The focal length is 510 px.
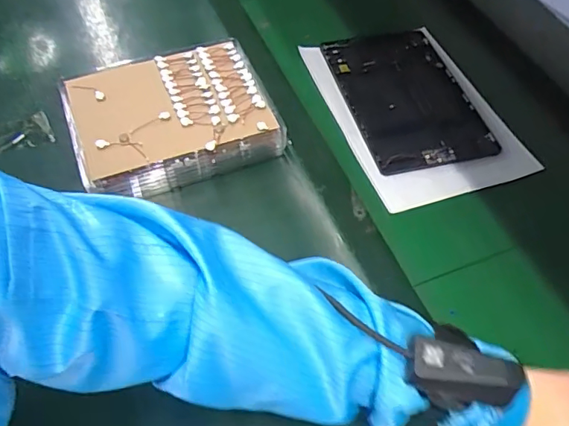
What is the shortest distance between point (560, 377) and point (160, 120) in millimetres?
440

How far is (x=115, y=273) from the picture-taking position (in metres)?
0.26

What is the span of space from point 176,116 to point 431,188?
0.29 m

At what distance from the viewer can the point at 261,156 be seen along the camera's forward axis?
553mm

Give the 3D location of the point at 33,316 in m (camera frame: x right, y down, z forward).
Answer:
(-0.122, 0.051, 0.246)

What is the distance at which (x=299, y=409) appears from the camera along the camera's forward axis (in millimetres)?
333

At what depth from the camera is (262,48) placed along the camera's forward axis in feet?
2.34

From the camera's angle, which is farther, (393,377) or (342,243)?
(342,243)

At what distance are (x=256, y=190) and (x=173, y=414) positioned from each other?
238 mm

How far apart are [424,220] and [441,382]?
0.804 ft

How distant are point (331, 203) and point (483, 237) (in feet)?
0.54

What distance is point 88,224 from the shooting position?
27.3 cm

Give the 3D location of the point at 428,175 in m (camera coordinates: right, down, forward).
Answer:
(0.164, -0.043, 0.575)

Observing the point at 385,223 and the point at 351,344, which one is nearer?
the point at 351,344

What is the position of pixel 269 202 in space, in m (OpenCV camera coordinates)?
(-0.015, -0.011, 0.534)

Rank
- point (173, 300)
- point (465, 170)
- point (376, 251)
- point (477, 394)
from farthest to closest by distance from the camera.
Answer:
point (465, 170), point (376, 251), point (477, 394), point (173, 300)

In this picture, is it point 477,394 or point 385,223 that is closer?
point 477,394

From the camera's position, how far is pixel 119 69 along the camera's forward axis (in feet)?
1.91

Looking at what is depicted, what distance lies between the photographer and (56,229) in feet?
0.82

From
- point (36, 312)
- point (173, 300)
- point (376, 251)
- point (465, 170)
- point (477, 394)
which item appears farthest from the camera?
point (465, 170)

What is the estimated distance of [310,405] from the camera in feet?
1.09

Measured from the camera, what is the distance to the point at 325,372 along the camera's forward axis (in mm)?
329

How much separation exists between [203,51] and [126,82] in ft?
0.32
